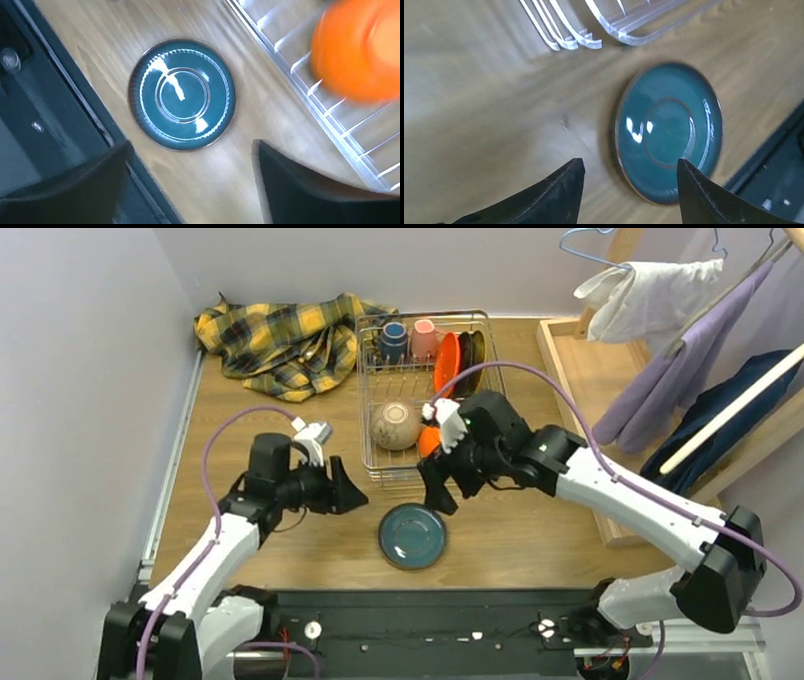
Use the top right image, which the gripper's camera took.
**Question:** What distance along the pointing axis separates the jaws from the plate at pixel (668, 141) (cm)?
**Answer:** About 9.2 cm, forward only.

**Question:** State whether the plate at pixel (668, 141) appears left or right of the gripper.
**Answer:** I'd say right.

